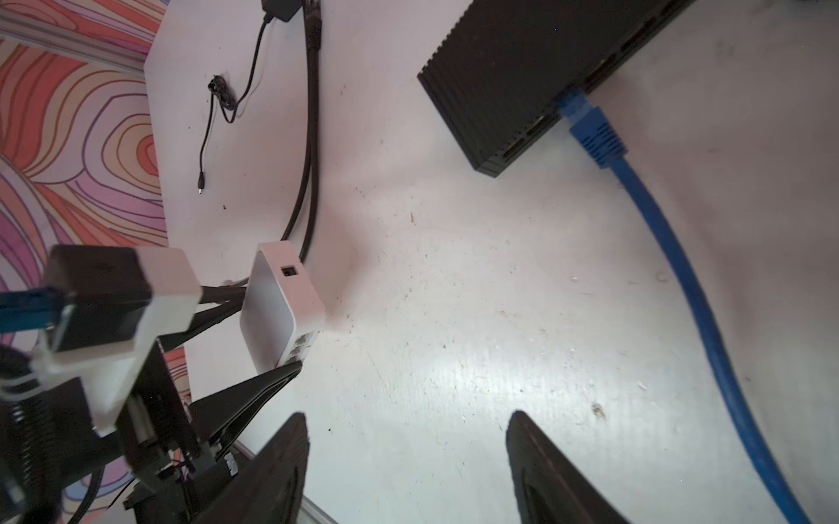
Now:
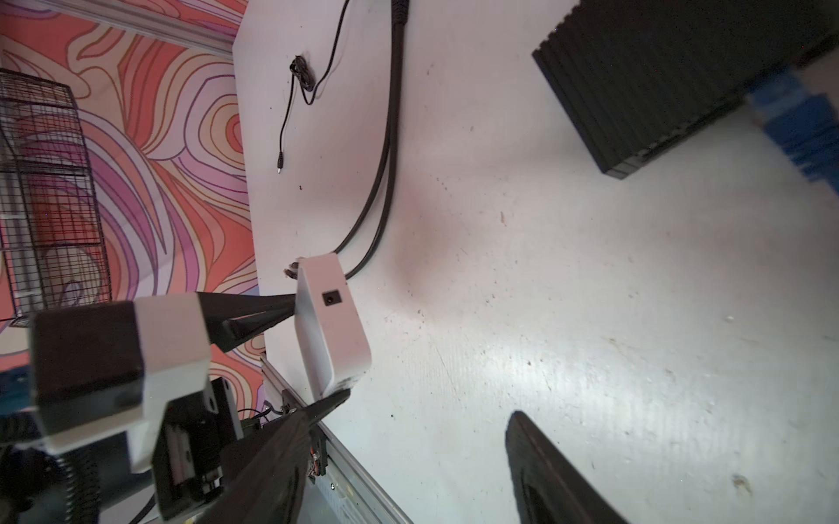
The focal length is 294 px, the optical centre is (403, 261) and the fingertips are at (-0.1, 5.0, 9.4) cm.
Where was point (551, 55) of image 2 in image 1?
[430, 77]
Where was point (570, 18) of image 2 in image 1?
[441, 49]
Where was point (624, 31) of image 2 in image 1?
[477, 59]
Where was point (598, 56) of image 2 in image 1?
[462, 77]
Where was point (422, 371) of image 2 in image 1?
[355, 376]
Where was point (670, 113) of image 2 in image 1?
[512, 120]
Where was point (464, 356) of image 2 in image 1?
[391, 352]
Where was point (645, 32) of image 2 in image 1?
[490, 60]
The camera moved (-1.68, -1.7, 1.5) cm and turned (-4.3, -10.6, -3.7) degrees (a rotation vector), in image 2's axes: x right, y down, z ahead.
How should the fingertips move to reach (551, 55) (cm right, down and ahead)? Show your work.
Match in image 1: (430, 77)
Lens distortion: small
Corrected for the turn = (430, 77) rotated by (4.3, 10.6, 3.7) degrees = (503, 41)
Disparity in x = 503 - 551 = -48 px
Pixels from centre = 503 - 403 = 100 px
Depth = (focal length * move right - pixels from centre * move ahead) / disparity = (294 * (-1.68) - 100 * 1.5) / (-48) = (-493.92 - 150) / (-48) = -643.92 / (-48) = 13.4 cm
Right of the camera ~ 6.8 cm
Down from the camera ~ -8.8 cm
Offset = (right, down, depth) - fingertips = (6.8, -8.8, 13.4) - (-0.1, 5.0, 9.4) = (6.9, -13.8, 4.0) cm
Between the fingers? no
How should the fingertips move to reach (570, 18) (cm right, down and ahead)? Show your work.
Match in image 1: (441, 49)
Lens distortion: small
Corrected for the turn = (441, 49) rotated by (4.3, 10.6, 3.7) degrees = (519, 7)
Disparity in x = 519 - 570 = -51 px
Pixels from centre = 519 - 403 = 116 px
Depth = (focal length * move right - pixels from centre * move ahead) / disparity = (294 * (-1.68) - 116 * 1.5) / (-51) = (-493.92 - 174) / (-51) = -667.92 / (-51) = 13.1 cm
Right of the camera ~ 7.5 cm
Down from the camera ~ -10.2 cm
Offset = (right, down, depth) - fingertips = (7.5, -10.2, 13.1) - (-0.1, 5.0, 9.4) = (7.6, -15.2, 3.7) cm
Between the fingers? no
